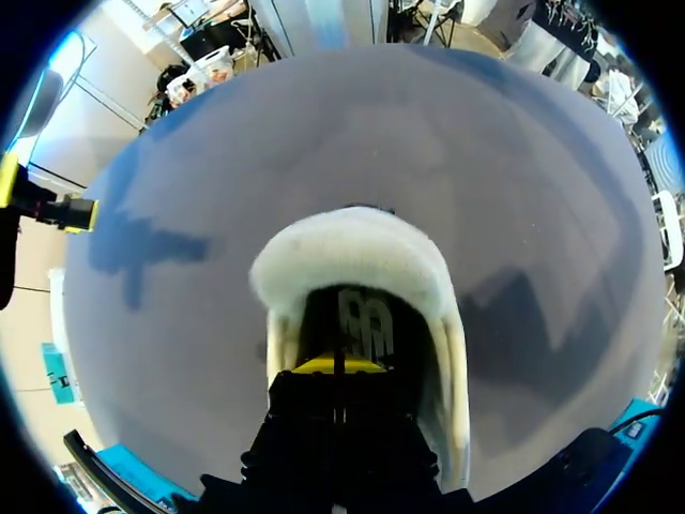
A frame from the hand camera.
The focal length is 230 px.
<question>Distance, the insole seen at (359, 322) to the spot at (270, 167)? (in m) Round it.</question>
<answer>0.15 m</answer>
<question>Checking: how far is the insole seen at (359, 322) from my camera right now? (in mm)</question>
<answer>109 mm</answer>
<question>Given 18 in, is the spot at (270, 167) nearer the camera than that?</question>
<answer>yep</answer>
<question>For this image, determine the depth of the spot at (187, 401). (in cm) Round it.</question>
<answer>17 cm</answer>
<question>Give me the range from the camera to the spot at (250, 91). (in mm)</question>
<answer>205 mm</answer>
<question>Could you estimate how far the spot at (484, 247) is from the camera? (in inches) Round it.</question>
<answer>6 in</answer>
